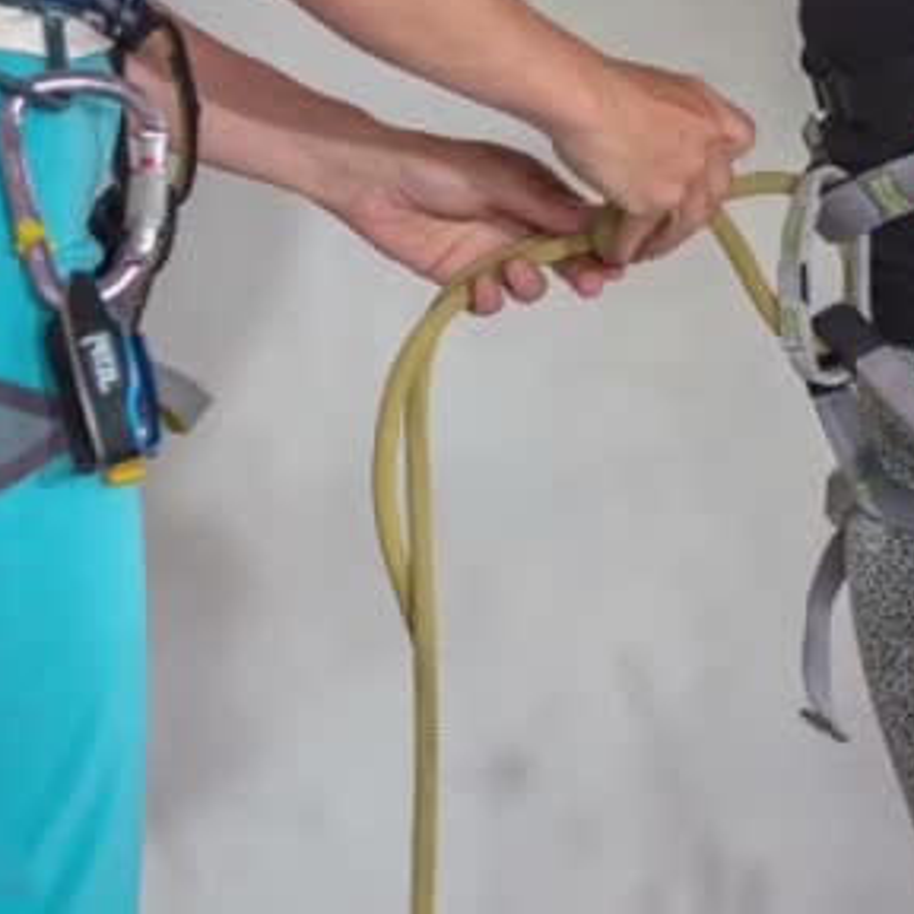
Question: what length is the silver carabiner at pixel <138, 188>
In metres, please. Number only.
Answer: 0.11

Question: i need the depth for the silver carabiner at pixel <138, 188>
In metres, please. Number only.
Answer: 1.23

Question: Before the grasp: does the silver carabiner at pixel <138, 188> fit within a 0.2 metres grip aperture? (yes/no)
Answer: yes

